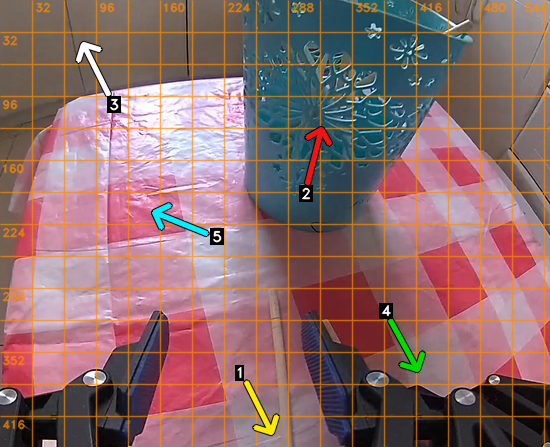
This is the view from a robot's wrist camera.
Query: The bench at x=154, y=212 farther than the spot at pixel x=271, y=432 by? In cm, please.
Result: 7.2 cm
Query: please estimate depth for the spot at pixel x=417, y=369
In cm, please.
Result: 17.3 cm
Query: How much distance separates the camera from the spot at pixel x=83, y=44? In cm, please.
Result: 73.6 cm
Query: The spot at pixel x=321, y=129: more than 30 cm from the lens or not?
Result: no
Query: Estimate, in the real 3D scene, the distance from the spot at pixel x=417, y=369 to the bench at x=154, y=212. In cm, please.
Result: 21.0 cm
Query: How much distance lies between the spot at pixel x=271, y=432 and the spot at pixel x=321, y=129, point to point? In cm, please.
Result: 15.7 cm
